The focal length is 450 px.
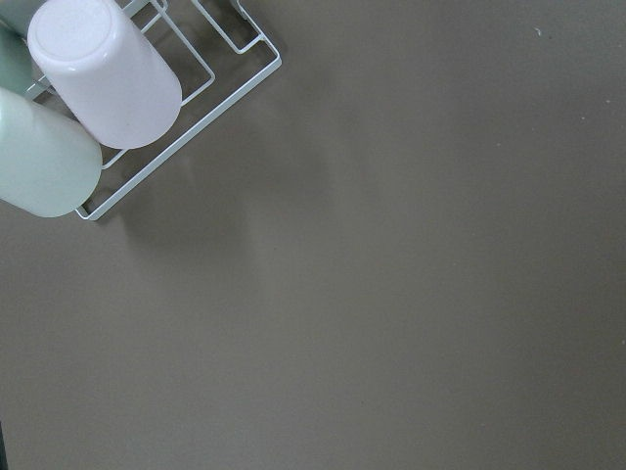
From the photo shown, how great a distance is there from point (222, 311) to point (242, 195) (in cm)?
10.4

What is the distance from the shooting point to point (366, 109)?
397 millimetres

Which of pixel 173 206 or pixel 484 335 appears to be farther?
pixel 173 206

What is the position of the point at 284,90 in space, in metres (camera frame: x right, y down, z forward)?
(-0.026, -0.130, 0.404)

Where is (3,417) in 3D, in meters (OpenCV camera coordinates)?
(-0.280, 0.163, 0.408)

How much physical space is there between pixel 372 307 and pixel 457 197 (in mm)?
119

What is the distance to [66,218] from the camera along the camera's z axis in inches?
16.27

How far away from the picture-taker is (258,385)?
0.393m

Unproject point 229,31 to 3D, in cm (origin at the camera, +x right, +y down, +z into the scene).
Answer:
(-7.5, -18.4, 40.6)

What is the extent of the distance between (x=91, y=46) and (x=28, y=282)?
0.841ft

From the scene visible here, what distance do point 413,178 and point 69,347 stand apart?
339 millimetres

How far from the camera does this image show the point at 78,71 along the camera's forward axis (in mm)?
255

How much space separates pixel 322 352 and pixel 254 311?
0.068 metres

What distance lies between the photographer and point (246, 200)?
1.317 feet

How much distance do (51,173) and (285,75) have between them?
0.683 ft

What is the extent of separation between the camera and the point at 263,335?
0.395m

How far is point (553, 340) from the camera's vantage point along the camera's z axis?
1.238ft

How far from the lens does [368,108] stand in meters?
0.397

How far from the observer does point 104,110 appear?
0.930ft
